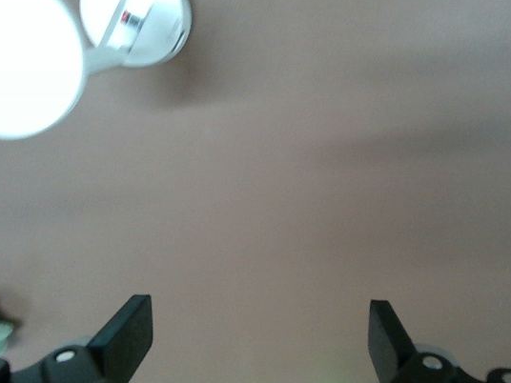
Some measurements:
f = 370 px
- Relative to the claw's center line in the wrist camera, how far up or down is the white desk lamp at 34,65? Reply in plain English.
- In end-effector coordinates, the vertical delta from the gripper's pointing axis to the white desk lamp at 34,65 is 13.7 cm up.
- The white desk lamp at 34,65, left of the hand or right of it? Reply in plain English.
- To line up with the white desk lamp at 34,65, the gripper must shift left.
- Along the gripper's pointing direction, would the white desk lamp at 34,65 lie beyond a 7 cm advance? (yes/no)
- yes
